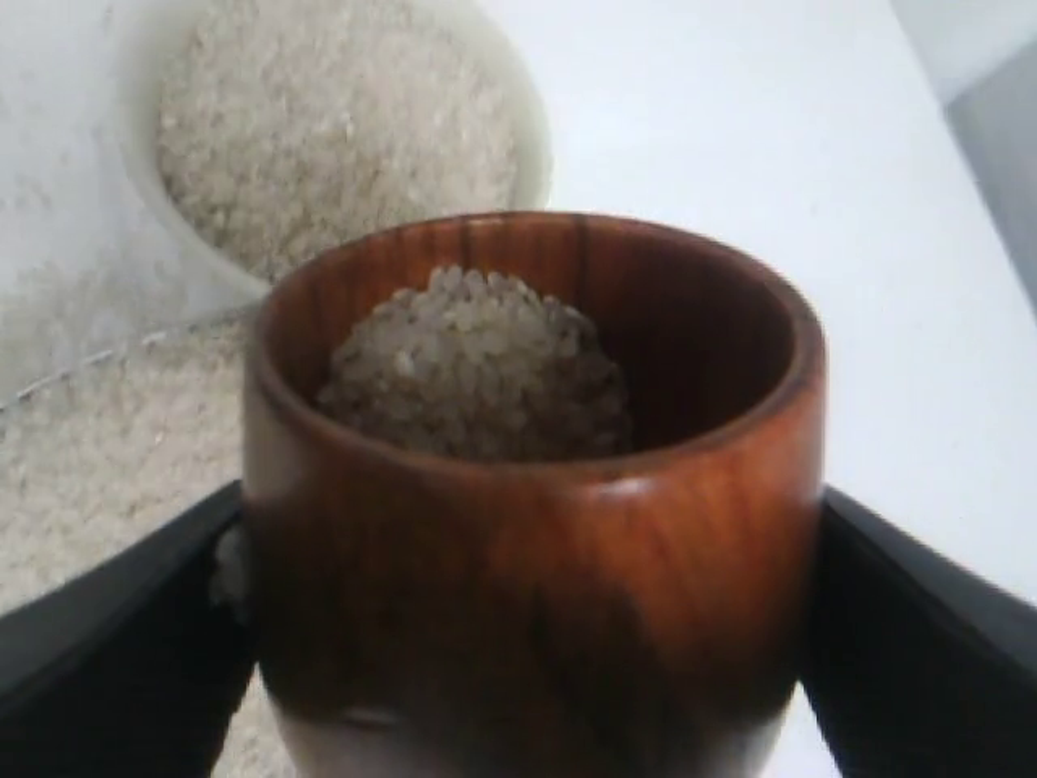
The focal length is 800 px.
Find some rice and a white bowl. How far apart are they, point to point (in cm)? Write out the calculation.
Rice: pixel (326, 122), depth ≈ 24.5 cm
White bowl: pixel (146, 68), depth ≈ 22.9 cm
Offset across the image ≈ 4.8 cm
Depth offset = 24.5 - 22.9 = 1.6 cm
Straight-line distance = √(offset across the image² + depth offset²) = √(4.8² + 1.6²) = 5.1 cm
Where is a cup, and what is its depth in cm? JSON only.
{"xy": [574, 619], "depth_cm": 7.2}
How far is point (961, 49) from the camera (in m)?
0.424
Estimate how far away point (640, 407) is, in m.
0.128
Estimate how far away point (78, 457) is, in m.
0.198
